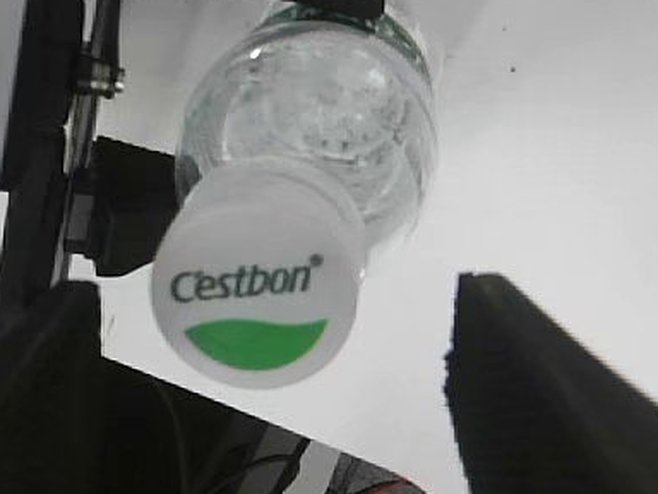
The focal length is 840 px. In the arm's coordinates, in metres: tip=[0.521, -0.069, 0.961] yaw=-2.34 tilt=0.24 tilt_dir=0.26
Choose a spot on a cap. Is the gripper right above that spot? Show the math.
Cap: pixel (256, 299)
Going straight down, the gripper lands at: (280, 337)
Offset right in the picture ≈ -0.004 m
Offset up in the picture ≈ 0.006 m
Picture right, in the arm's axes = (cos(yaw), sin(yaw)) = (cos(-2.34), sin(-2.34)) = (-0.696, -0.718)
Picture up, in the arm's axes = (-sin(yaw), cos(yaw)) = (0.718, -0.696)
Move = offset right * picture right + offset up * picture up = -0.004 * (-0.696, -0.718) + 0.006 * (0.718, -0.696) = (0.007, -0.001) m
New position = tip + move = (0.521, -0.069) + (0.007, -0.001) = (0.528, -0.070) m
Length of the move = sqrt(0.007^2 + (-0.001)^2) = 0.007 m
Lined up (within 0.02 m)? 0.007 < 0.02, so yes
